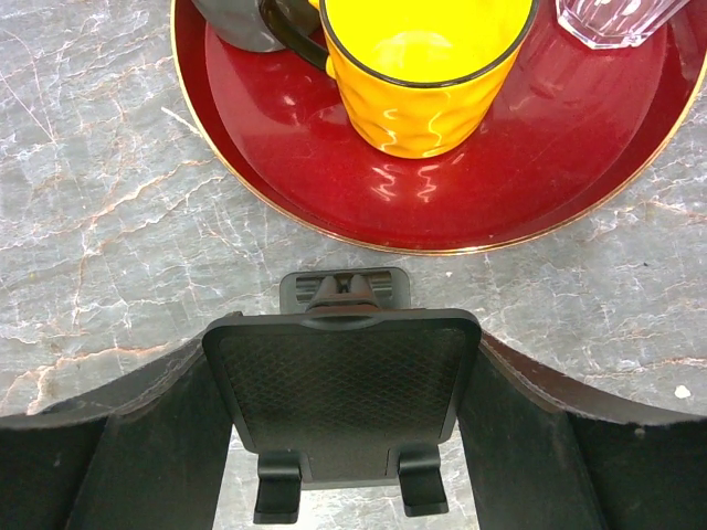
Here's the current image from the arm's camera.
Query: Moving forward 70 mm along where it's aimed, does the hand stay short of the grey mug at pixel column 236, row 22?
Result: Yes.
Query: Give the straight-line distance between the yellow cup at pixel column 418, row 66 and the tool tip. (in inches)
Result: It's 6.8 in.
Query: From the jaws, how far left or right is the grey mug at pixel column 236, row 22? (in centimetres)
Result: Something like 6.0 cm left.
